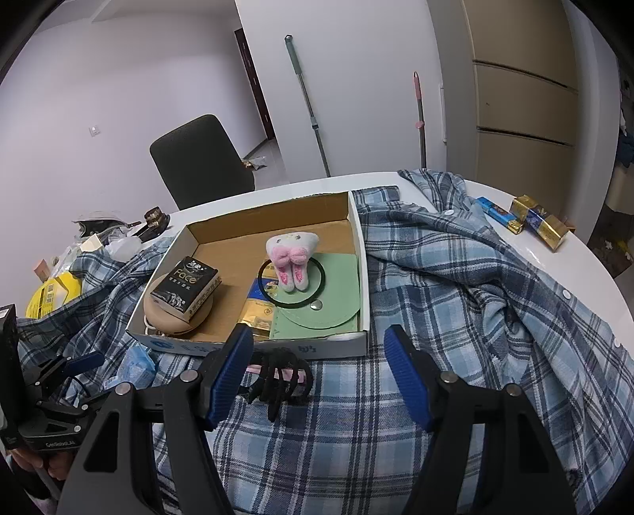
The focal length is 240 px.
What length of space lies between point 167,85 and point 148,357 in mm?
2721

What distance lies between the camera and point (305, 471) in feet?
0.393

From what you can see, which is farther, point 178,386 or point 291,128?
point 291,128

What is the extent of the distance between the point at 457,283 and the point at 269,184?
2499 mm

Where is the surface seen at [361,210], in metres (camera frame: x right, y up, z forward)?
(0.060, 0.072, 0.312)

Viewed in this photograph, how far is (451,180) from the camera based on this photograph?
0.315m

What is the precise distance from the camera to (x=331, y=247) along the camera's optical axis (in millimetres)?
273

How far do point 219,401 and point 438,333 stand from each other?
0.168 meters

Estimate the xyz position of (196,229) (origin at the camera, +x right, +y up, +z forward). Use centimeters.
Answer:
(-17.4, 5.0, 32.2)

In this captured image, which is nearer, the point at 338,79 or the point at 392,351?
the point at 392,351

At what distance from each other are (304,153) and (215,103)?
2.167m

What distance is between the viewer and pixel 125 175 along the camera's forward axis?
1.399 m

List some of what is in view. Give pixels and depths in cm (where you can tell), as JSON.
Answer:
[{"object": "white round table", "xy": [555, 258]}, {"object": "black tissue pack", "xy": [186, 287], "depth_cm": 21.6}, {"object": "shirt", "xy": [456, 285], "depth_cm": 19.0}, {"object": "yellow bag", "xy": [52, 293]}, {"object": "green pouch", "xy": [329, 301], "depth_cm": 20.1}, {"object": "dark chair", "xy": [202, 159], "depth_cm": 93.5}]

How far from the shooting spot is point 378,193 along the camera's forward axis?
33.9cm

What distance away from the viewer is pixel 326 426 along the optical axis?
5.63 inches

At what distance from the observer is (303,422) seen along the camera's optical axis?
0.486 feet

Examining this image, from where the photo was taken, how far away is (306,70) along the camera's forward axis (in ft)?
3.138

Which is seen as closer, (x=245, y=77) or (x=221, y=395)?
(x=221, y=395)
